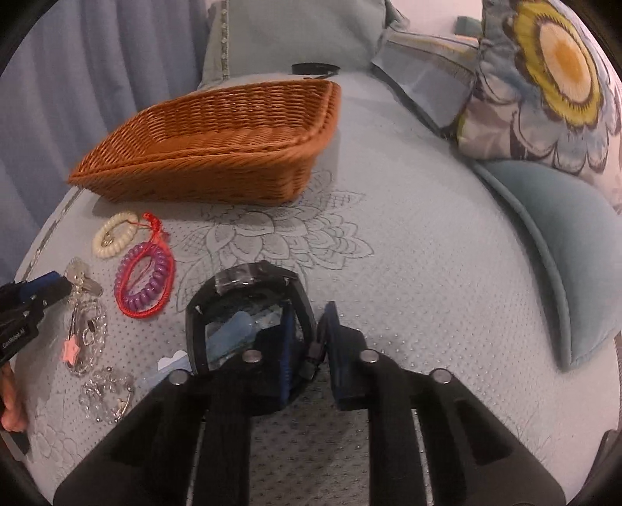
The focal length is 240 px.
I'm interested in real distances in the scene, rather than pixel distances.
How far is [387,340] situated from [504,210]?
22.6cm

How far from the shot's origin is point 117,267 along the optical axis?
152mm

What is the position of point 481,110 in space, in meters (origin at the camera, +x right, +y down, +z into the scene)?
(0.210, -0.174, 0.197)

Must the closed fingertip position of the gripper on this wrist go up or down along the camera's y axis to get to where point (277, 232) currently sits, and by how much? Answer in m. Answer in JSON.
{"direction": "up", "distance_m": 0.051}

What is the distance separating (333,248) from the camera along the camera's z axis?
159 millimetres

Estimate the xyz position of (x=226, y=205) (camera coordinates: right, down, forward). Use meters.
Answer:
(-0.069, -0.039, 0.187)

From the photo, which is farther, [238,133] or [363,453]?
[238,133]

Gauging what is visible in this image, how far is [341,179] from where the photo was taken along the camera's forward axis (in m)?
0.209

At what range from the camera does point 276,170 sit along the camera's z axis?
133mm

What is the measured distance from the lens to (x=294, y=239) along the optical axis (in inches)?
6.41

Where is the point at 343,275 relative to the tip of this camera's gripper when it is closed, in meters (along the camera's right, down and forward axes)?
(0.020, -0.023, 0.016)

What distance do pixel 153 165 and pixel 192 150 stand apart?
0.099 ft

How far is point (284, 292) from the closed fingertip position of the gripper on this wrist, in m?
0.028

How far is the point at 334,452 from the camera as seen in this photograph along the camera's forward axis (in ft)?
0.271

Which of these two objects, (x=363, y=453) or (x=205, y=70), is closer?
(x=363, y=453)

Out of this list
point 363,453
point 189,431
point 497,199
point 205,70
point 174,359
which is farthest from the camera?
point 205,70

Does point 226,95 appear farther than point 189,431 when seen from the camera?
Yes

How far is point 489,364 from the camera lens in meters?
0.107

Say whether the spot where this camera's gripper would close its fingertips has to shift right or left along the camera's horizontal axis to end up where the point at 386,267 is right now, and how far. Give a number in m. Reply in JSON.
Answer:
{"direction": "right", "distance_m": 0.049}

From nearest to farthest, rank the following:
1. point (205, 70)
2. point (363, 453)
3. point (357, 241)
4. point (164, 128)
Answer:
point (363, 453)
point (357, 241)
point (164, 128)
point (205, 70)

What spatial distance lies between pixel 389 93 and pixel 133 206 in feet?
2.031

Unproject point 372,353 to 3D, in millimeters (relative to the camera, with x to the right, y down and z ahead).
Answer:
(22, 36, 78)

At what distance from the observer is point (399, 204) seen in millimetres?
190

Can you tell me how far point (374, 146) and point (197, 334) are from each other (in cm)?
26.3

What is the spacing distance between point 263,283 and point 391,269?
8.6cm

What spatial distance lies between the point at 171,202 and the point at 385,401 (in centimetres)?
22.3

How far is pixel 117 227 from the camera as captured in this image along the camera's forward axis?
18.1 cm
